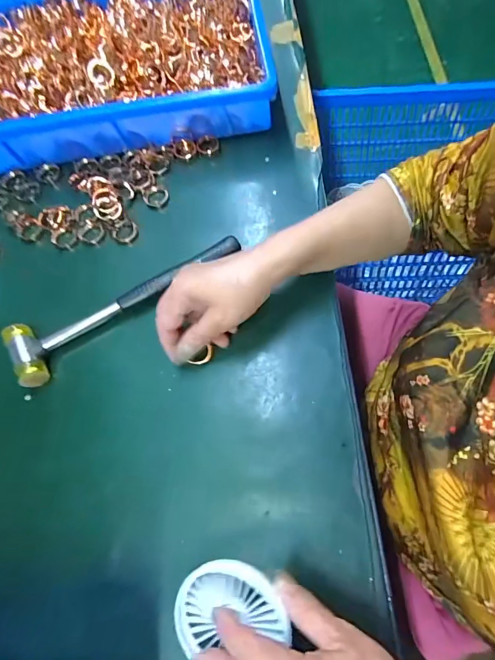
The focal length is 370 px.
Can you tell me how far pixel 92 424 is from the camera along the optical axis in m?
0.383

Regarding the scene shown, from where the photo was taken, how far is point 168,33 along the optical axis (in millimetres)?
498

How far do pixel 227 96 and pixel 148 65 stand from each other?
13.8 centimetres

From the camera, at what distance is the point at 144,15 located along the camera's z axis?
49.2 cm

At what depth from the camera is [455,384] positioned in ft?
0.744

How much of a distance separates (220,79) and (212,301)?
0.311 meters

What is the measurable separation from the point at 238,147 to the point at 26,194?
0.249 m

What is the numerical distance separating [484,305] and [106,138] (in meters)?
0.438

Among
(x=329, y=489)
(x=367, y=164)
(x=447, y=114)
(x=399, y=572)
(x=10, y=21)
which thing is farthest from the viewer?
(x=367, y=164)

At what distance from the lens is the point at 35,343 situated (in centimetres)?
39.3

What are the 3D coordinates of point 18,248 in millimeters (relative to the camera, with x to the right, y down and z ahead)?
(-243, -88, 466)

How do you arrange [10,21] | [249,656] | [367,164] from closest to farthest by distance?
[249,656] < [10,21] < [367,164]

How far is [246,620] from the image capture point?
259mm

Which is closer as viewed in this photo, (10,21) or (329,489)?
(329,489)

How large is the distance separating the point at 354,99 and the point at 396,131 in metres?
0.167

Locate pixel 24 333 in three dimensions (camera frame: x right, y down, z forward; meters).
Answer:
(-0.204, 0.005, 0.398)

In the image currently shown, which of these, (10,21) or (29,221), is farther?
(10,21)

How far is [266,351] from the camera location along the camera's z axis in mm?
363

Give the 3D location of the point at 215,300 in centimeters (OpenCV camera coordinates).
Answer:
(-2.1, -2.3, 31.3)

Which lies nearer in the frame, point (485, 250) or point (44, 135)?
point (485, 250)

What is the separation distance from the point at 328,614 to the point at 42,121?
53.0 cm

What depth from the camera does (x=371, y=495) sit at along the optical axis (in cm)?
30.3

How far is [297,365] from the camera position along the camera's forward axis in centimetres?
35.2
